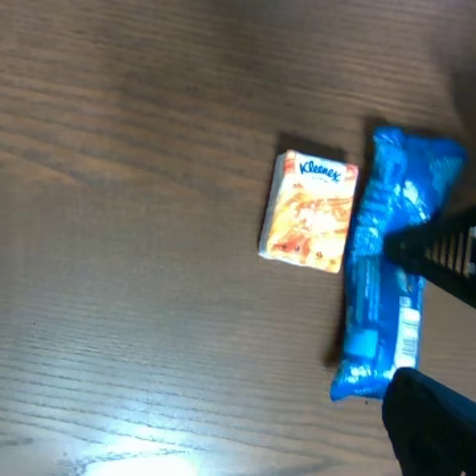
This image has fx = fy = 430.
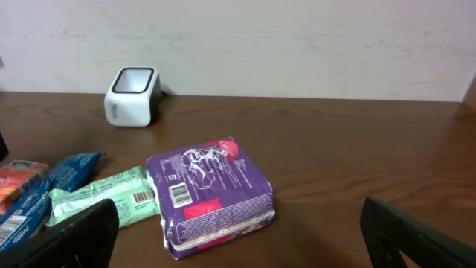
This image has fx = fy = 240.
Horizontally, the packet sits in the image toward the left.
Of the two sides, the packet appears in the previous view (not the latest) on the right.
